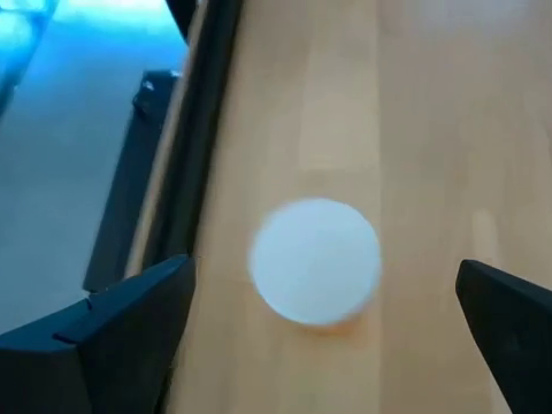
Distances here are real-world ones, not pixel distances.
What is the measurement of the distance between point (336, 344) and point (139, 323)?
0.12 m

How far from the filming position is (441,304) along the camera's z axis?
17.5 centimetres

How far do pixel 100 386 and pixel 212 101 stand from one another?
0.636 feet

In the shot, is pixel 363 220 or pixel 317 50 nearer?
pixel 363 220

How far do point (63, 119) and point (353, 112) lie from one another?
150.8 cm

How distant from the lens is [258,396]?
0.567 ft

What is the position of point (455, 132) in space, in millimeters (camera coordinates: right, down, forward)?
(104, -43, 210)

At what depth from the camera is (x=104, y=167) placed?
52.06 inches

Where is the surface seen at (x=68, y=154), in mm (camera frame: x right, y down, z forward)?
(-745, -188, 1368)

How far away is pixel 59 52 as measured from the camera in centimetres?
160.3

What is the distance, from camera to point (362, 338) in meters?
0.17

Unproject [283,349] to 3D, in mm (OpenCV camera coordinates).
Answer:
(4, 69, 179)

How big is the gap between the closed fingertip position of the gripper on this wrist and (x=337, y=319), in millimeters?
20

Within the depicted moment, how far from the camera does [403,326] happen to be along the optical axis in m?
0.17

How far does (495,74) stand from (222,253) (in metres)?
0.20

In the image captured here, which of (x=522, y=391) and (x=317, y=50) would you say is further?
(x=317, y=50)

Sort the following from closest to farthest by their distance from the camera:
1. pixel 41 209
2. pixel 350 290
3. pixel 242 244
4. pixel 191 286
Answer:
pixel 191 286 < pixel 350 290 < pixel 242 244 < pixel 41 209

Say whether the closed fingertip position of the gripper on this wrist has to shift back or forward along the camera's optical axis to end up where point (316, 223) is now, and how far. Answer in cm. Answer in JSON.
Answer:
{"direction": "forward", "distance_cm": 2.3}

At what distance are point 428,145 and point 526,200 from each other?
0.06 meters

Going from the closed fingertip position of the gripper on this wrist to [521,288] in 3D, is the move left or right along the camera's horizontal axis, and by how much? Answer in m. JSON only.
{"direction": "right", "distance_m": 0.039}

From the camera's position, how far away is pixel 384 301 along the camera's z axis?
18.0 centimetres

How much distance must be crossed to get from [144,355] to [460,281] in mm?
84

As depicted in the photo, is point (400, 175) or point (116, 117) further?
point (116, 117)

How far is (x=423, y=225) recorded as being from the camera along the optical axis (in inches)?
7.54

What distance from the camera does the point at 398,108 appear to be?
22.3 cm

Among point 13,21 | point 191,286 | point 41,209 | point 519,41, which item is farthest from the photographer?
point 13,21

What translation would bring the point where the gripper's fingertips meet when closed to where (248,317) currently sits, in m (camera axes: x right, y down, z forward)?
(-0.029, 0.036, 0.079)
